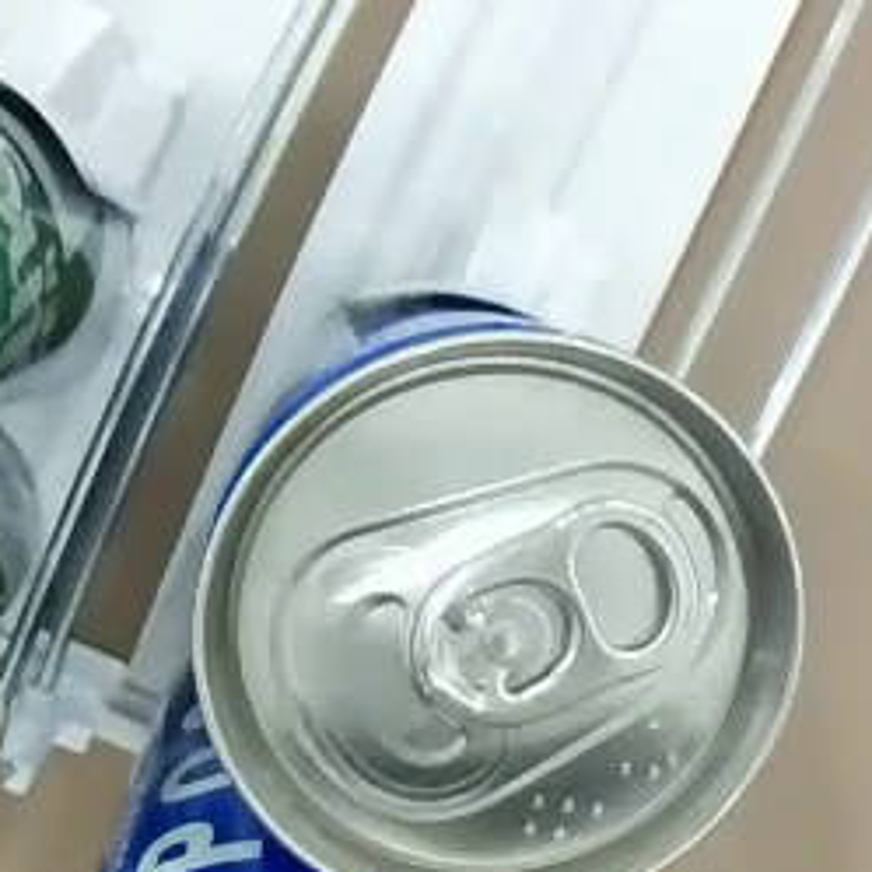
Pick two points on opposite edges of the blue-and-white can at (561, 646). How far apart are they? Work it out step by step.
Real span: about 5.1 cm
Opposite edges: (214, 526), (780, 722)
Apparent span = sqrt((780 - 214)^2 + (722 - 526)^2) = 599 px
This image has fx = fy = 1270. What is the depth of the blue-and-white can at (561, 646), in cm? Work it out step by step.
Distance from the camera = focal length * real span / apparent span = 1270 * 5.1 / 599 = 10.8 cm
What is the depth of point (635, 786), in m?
0.11
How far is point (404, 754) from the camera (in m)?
0.10
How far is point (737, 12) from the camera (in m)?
0.22
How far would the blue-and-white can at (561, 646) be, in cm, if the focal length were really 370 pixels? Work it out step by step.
Distance from the camera = focal length * real span / apparent span = 370 * 5.1 / 599 = 3.2 cm
